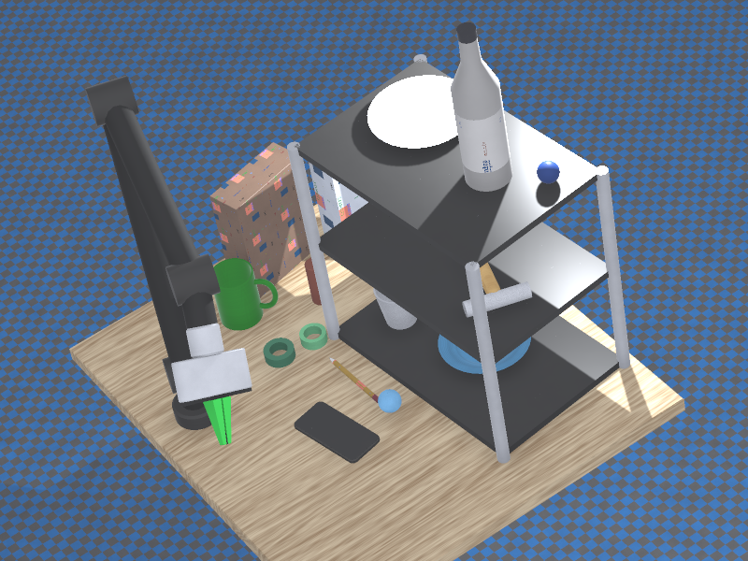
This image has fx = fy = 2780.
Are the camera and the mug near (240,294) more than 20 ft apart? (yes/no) no
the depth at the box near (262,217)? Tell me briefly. 16 ft or so.
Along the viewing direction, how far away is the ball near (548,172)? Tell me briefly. Roughly 14 ft from the viewpoint.
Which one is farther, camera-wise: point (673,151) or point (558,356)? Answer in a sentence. Point (673,151) is farther.
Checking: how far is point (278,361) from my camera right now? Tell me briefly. About 16 ft from the camera.
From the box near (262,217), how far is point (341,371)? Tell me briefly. 1 ft
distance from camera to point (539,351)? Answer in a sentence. Its depth is about 15 ft.
